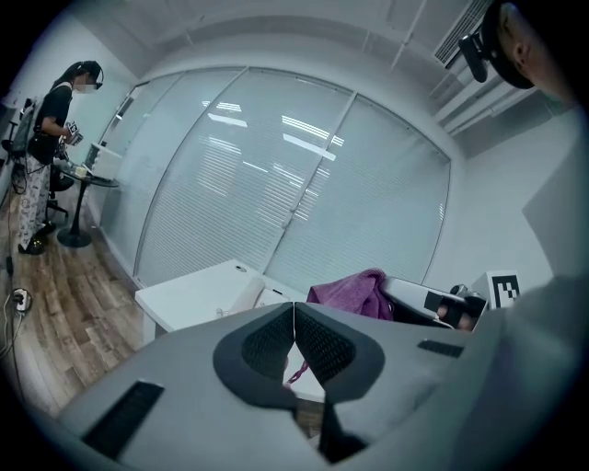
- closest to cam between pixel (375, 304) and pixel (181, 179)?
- pixel (375, 304)
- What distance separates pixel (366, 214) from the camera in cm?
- about 82.2 centimeters
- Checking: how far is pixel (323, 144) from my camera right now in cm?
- about 82.7 centimeters
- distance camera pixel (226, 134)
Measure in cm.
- about 84.2 centimeters
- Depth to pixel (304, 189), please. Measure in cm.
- about 81.4 centimeters
